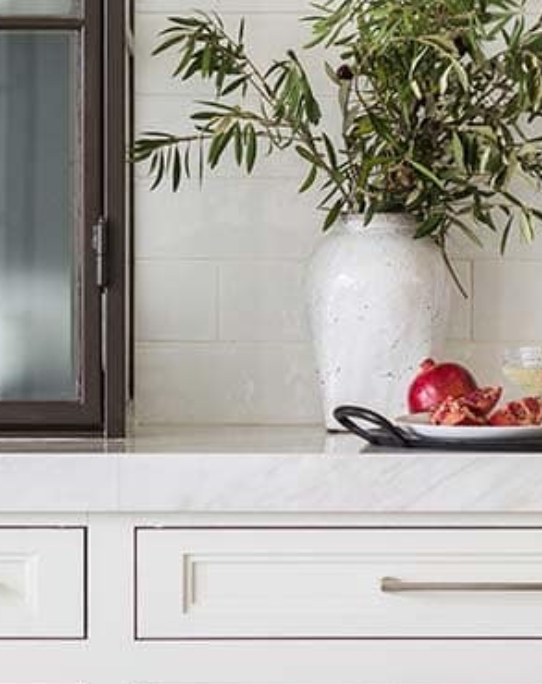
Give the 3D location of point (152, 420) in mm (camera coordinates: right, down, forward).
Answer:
(-170, 112, 2854)

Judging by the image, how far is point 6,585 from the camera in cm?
231

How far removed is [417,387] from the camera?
8.16 feet

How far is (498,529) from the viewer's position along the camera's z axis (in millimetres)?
2321

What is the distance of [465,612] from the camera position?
2314mm

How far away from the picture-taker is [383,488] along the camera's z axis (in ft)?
7.53

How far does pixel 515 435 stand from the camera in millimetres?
2376

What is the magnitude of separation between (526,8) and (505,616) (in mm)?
956

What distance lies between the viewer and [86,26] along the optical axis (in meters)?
2.47

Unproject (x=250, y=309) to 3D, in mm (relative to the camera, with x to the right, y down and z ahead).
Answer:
(-29, -47, 2864)

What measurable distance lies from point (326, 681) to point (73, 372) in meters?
0.51

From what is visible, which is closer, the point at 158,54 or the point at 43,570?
the point at 43,570

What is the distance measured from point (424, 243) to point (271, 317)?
1.04 ft

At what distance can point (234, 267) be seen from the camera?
286 cm

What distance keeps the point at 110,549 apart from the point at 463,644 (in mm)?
421

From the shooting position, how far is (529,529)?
232cm

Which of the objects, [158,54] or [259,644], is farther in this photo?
[158,54]

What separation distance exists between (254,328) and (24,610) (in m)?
0.70

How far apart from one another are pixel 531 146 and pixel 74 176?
65 centimetres

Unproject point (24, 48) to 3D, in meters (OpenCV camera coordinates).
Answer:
(-0.31, -0.37, 2.50)
